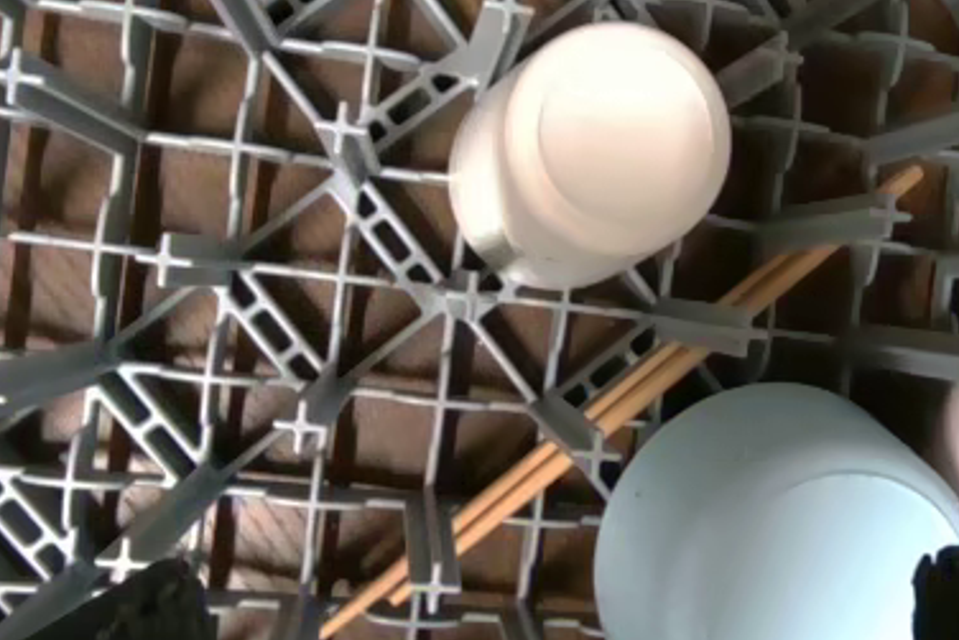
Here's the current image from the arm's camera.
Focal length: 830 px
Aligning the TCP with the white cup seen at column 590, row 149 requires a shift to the right.
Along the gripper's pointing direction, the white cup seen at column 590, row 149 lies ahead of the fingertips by 127 millimetres.
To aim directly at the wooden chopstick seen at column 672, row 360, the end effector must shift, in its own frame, down.
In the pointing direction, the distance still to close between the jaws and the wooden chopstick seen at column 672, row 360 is 183 millimetres.
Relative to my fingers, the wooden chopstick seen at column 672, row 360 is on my right.
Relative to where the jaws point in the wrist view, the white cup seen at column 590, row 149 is 18 millimetres up.
